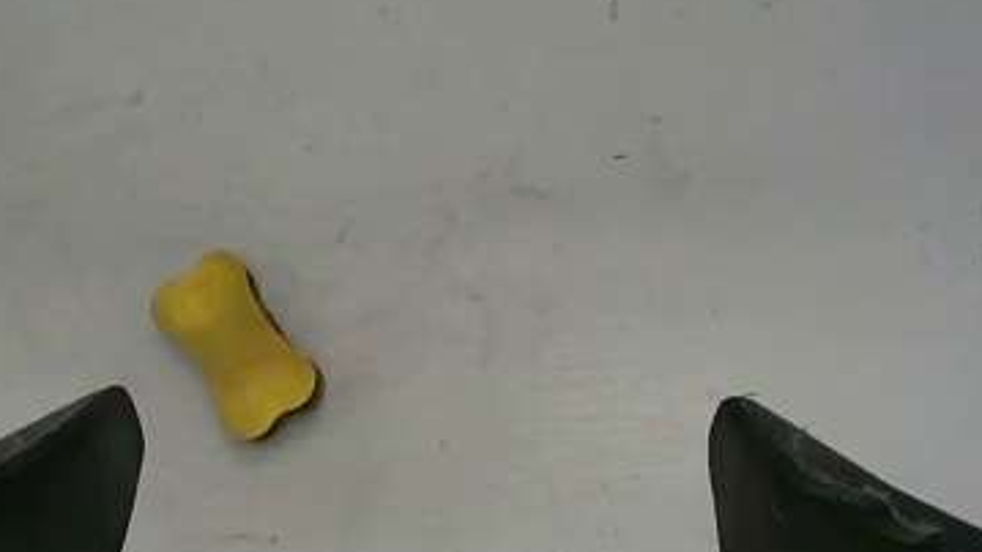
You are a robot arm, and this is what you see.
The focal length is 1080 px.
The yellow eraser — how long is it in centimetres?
7cm

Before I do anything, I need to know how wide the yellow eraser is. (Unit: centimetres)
3cm

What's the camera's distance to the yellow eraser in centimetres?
40cm

